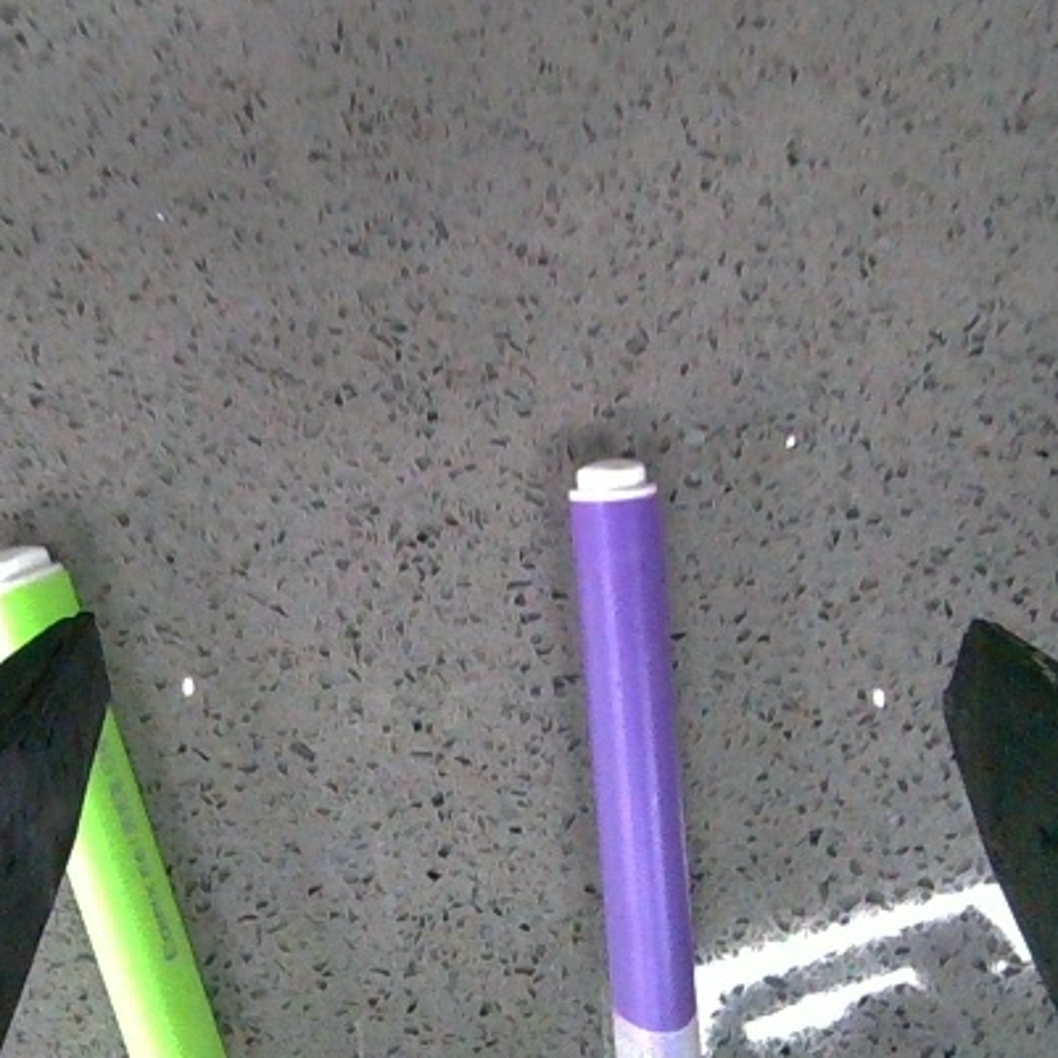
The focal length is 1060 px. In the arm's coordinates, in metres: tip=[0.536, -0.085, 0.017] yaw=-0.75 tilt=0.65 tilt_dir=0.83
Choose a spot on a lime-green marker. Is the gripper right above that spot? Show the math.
Lime-green marker: pixel (22, 594)
Going straight down, the gripper lands at: (469, 622)
Error right in the picture ≈ -0.073 m
Error up in the picture ≈ 0.004 m
Picture right, in the arm's axes = (cos(yaw), sin(yaw)) = (cos(-0.75), sin(-0.75)) = (0.732, -0.682)
Picture up, in the arm's axes = (-sin(yaw), cos(yaw)) = (0.682, 0.732)
Move = error right · picture right + error up · picture up = -0.073 · (0.732, -0.682) + 0.004 · (0.682, 0.732) = (-0.051, 0.053) m
New position = tip + move = (0.536, -0.085) + (-0.051, 0.053) = (0.485, -0.032) m
Distance to move = √((-0.051)² + 0.053²) = 0.074 m
Lined up (within 0.02 m)? 0.074 ≥ 0.02, so no
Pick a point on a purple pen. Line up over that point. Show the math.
Purple pen: pixel (616, 502)
Going straight down, the gripper lands at: (469, 622)
Error right in the picture ≈ 0.023 m
Error up in the picture ≈ 0.020 m
Picture right, in the arm's axes = (cos(yaw), sin(yaw)) = (cos(-0.75), sin(-0.75)) = (0.732, -0.682)
Picture up, in the arm's axes = (-sin(yaw), cos(yaw)) = (0.682, 0.732)
Move = error right · picture right + error up · picture up = 0.023 · (0.732, -0.682) + 0.020 · (0.682, 0.732) = (0.030, -0.001) m
New position = tip + move = (0.536, -0.085) + (0.030, -0.001) = (0.566, -0.086) m
Distance to move = √(0.030² + (-0.001)²) = 0.030 m
Lined up to begin with (within 0.02 m)? 0.030 ≥ 0.02, so no
